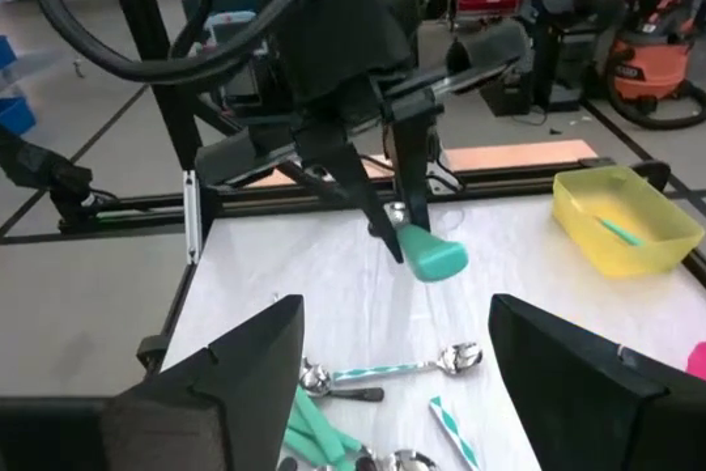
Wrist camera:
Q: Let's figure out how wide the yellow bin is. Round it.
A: about 20 centimeters
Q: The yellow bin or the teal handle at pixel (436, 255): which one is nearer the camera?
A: the teal handle
